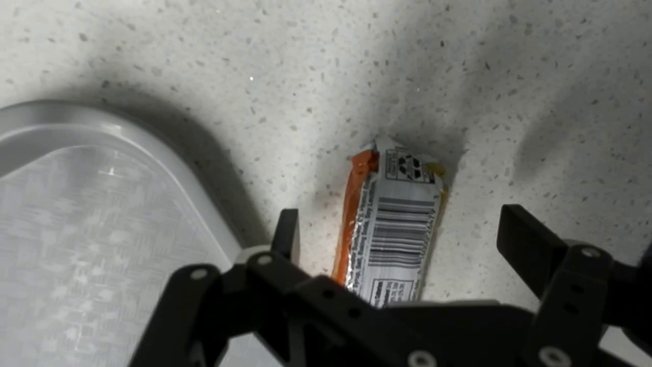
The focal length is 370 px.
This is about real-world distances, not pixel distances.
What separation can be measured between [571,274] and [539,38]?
0.377 ft

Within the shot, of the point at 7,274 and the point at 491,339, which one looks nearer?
the point at 491,339

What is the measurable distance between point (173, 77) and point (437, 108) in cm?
11.7

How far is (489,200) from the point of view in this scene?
18.7cm

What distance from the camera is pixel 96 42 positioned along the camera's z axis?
0.491 ft

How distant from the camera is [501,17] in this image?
0.527ft

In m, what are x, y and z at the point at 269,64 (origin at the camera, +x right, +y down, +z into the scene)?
(-0.025, -0.049, 0.158)

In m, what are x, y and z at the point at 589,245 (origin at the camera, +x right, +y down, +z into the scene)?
(0.081, 0.021, 0.116)

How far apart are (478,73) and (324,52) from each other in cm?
6.9

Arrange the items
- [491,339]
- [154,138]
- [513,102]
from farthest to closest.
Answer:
1. [513,102]
2. [154,138]
3. [491,339]

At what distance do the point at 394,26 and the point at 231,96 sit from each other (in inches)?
2.99

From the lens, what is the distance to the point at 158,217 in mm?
173

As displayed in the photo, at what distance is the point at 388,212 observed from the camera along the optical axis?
0.156 m

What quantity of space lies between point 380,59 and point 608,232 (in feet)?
0.508

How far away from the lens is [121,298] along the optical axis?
0.607ft

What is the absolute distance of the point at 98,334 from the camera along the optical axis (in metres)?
0.190

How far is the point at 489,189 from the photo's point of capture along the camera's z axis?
0.608 feet

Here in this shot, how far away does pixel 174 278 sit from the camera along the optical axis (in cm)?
10.3

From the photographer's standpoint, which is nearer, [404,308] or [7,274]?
[404,308]

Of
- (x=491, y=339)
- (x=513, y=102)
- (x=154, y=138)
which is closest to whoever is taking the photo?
(x=491, y=339)

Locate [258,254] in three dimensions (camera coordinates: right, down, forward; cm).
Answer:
(-2.2, 2.3, 11.5)

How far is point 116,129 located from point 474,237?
0.566ft

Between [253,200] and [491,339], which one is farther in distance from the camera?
[253,200]
